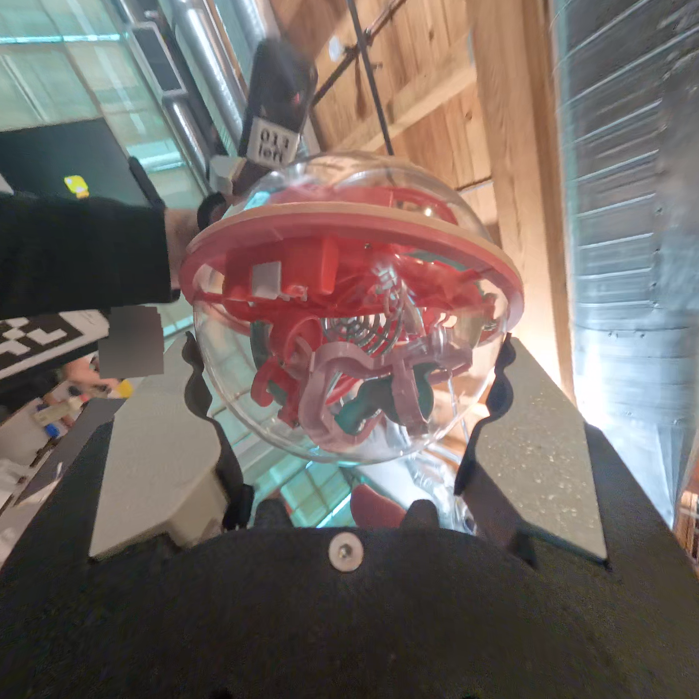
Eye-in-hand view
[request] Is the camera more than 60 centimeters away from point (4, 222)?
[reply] No.
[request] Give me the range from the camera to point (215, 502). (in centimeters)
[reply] Maybe 6.6 centimeters.
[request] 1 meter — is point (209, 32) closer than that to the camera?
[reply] No.
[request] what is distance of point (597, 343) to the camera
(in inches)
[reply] Depth: 47.8 inches.
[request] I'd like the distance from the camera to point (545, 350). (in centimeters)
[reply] It's roughly 171.1 centimeters from the lens.
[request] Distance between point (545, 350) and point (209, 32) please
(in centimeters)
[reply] Roughly 385.9 centimeters.
